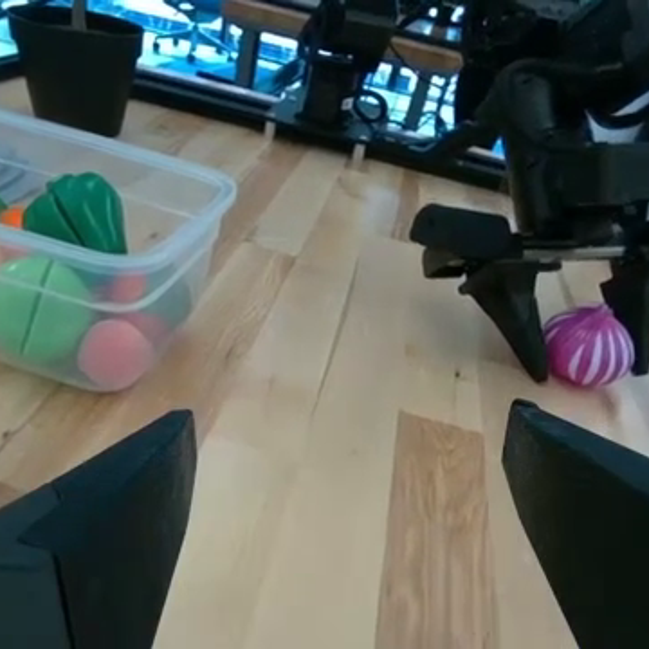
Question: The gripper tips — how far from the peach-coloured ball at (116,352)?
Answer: ~17.5 cm.

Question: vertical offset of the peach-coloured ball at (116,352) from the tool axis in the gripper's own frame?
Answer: Down by 4.2 cm.

